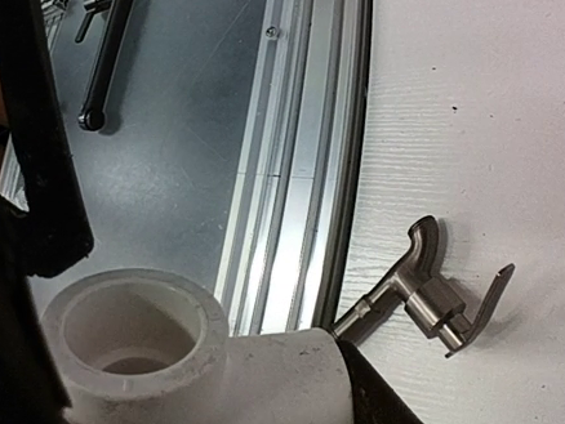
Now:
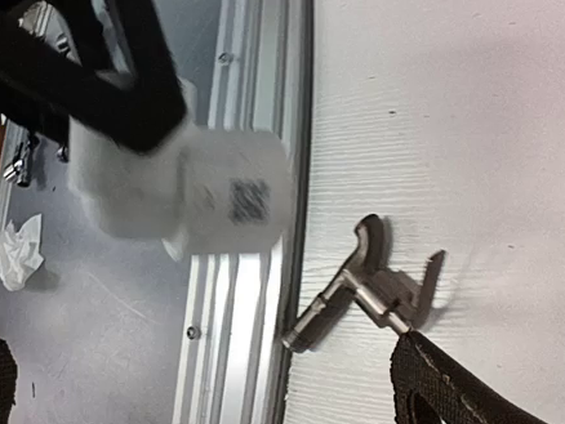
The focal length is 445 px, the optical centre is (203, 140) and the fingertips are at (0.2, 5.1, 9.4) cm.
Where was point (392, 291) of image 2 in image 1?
[446, 302]
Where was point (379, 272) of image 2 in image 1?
[432, 279]
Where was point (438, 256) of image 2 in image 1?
[505, 271]
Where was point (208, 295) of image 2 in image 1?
[243, 265]
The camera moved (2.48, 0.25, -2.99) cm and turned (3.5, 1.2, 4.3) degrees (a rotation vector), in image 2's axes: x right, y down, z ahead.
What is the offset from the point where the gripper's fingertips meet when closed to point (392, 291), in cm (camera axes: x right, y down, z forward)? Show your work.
Match in image 1: (446, 302)
Lens distortion: too large to triangulate
Depth ≈ 23.9 cm
Right of the camera ≈ 11.3 cm
Down from the camera ≈ 9.1 cm
From the fingertips = (right, down, depth) − fingertips = (11.3, 9.1, 23.9) − (0.2, 5.1, 9.4) = (11.1, 4.0, 14.5) cm
Would the fingertips close on that exact spot? no
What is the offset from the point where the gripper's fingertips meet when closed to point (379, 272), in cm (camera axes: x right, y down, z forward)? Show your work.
Match in image 1: (432, 279)
Lens distortion: too large to triangulate
Depth ≈ 25.4 cm
Right of the camera ≈ 11.0 cm
Down from the camera ≈ 8.2 cm
From the fingertips = (right, down, depth) − fingertips = (11.0, 8.2, 25.4) − (0.2, 5.1, 9.4) = (10.8, 3.1, 16.0) cm
Would the fingertips close on that exact spot? no
